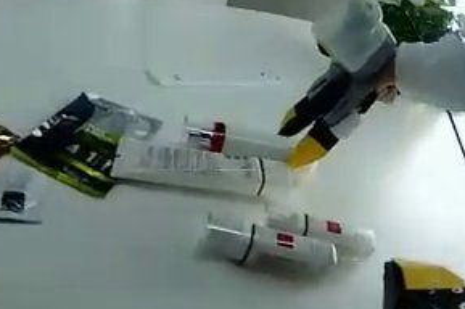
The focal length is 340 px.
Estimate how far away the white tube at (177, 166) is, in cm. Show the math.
True span ≈ 18.5 cm
Opposite edges: (116, 157), (290, 183)
Span in the image = √((290 - 116)² + (183 - 157)²) = 176 px
Depth = focal length · true span / span in the image = 340 · 18.5 / 176 = 35.7 cm
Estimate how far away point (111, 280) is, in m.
0.229
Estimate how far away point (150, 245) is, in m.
0.268
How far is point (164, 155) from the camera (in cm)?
35.2
